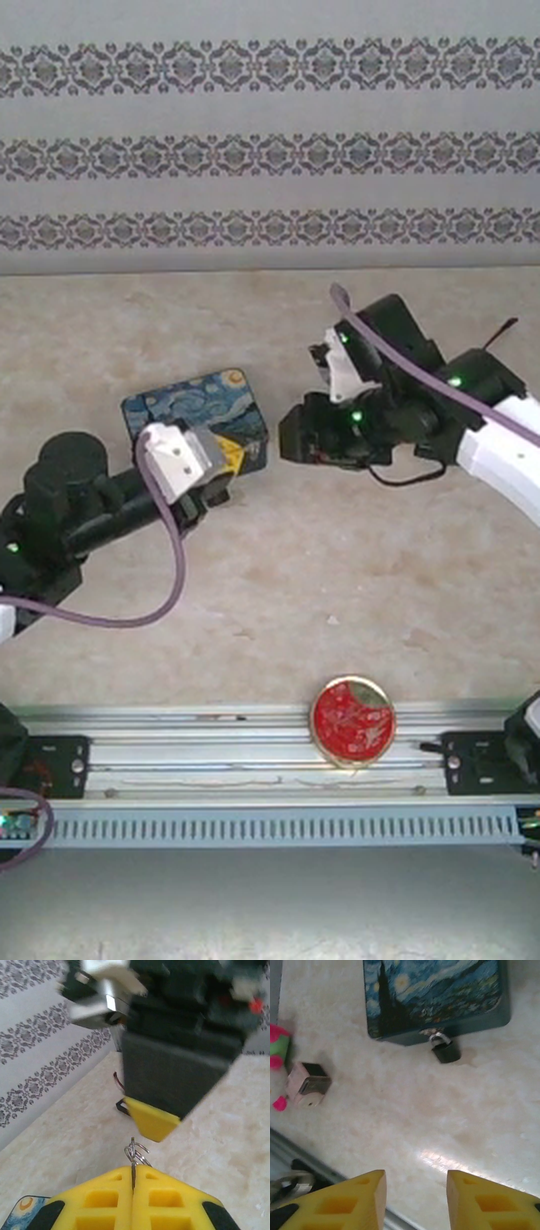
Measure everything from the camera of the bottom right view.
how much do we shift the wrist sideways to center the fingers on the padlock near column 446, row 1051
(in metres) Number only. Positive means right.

0.042

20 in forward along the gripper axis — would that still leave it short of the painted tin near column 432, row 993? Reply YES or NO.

NO

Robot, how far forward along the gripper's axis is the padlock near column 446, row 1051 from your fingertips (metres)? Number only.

0.223

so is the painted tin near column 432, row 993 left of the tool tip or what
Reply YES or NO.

NO

